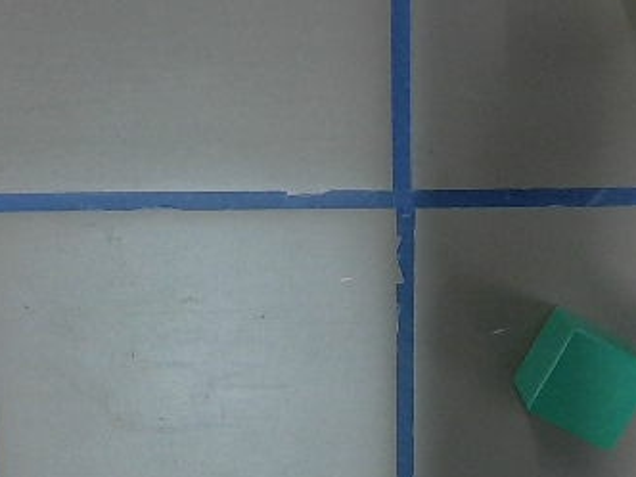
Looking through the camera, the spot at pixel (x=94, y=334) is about 50 centimetres away.
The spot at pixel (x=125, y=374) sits 50 centimetres from the camera.
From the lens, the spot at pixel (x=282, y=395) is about 50 centimetres away.
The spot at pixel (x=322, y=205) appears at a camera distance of 48 centimetres.
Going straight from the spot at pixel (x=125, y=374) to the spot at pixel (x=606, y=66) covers 31 centimetres.
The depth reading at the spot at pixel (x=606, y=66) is 46 centimetres.
